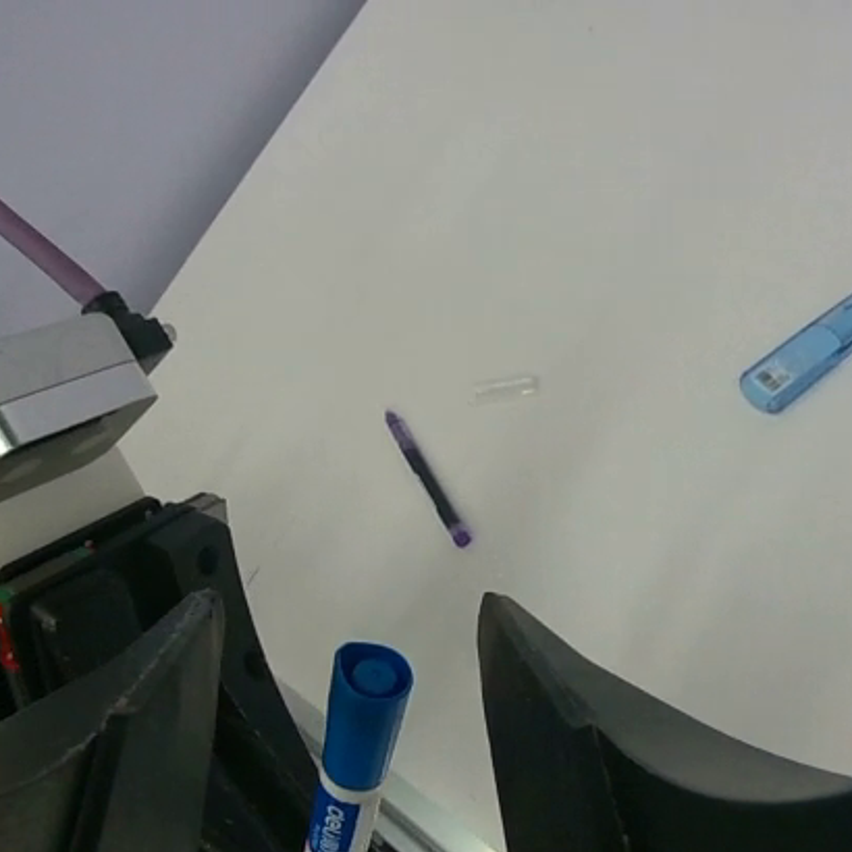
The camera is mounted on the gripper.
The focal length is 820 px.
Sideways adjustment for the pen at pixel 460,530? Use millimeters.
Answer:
61 millimeters right
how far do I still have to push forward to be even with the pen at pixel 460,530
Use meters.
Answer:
Around 0.21 meters
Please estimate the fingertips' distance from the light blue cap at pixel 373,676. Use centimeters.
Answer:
Around 2 centimeters
